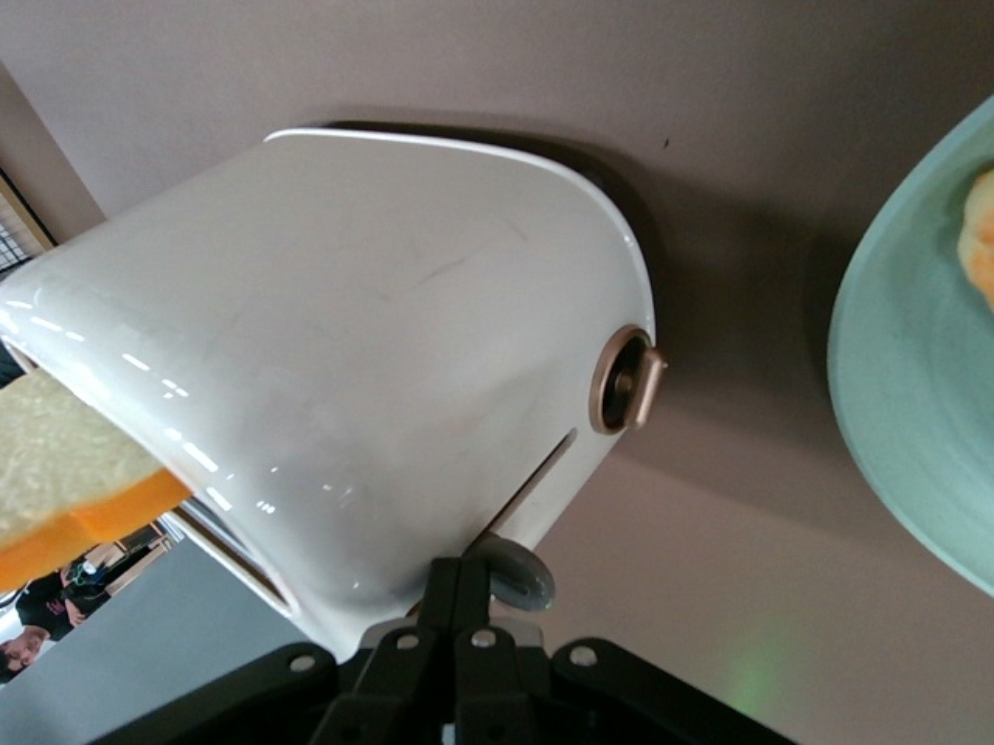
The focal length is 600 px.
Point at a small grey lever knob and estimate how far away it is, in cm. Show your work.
Pixel: (513, 573)
Edge pixels: (485, 537), (543, 610)
Size in pixels = √((543 − 485)² + (610 − 537)²) = 93 px
Real size ≈ 2.4 cm
Distance = focal length × real size / size in pixels = 600 × 2.4 / 93 = 15.5 cm
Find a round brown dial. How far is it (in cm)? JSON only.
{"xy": [625, 381], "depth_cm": 20.8}
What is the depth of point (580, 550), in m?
0.41
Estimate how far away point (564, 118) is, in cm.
21.4
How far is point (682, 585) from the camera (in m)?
0.35
